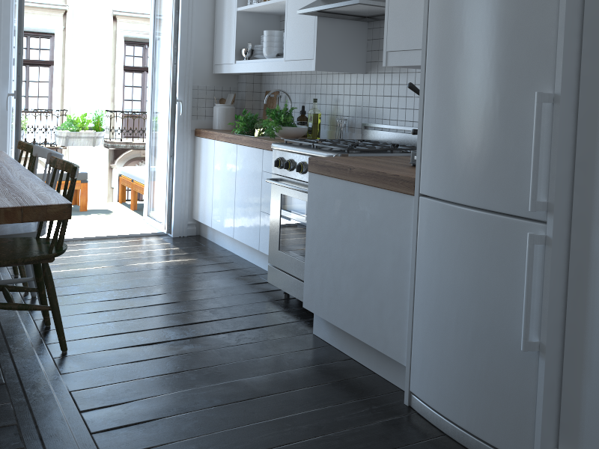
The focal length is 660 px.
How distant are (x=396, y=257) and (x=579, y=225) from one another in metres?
0.81

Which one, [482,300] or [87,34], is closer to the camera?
[482,300]

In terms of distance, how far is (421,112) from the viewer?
8.06 feet

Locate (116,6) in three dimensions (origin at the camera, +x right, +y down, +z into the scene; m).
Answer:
(-3.68, -4.34, 12.69)

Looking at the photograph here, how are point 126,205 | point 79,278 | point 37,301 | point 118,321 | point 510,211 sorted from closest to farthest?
1. point 510,211
2. point 118,321
3. point 37,301
4. point 79,278
5. point 126,205

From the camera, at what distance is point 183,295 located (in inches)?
153

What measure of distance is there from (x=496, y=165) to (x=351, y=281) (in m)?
1.00

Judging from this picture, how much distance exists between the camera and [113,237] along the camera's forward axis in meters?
5.24

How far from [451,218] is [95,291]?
7.65ft

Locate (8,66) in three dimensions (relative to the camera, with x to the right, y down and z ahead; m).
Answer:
(-2.03, -1.10, 4.46)

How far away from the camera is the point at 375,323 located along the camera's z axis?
9.23 feet

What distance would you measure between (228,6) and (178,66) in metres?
0.63

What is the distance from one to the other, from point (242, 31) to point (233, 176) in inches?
44.6

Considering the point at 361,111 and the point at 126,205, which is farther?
the point at 126,205

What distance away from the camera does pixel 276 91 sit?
511 cm

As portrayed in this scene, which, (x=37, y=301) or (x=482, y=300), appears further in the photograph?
(x=37, y=301)

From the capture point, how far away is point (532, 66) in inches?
78.4

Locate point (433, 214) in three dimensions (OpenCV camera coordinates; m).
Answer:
(0.49, -0.04, 2.43)

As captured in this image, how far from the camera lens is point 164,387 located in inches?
107

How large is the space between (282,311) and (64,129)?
3.78 metres

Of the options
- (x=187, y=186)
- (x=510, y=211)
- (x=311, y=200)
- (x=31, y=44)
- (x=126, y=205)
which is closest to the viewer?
(x=510, y=211)

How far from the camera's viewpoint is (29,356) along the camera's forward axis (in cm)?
293

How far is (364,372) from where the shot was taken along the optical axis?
2959 millimetres
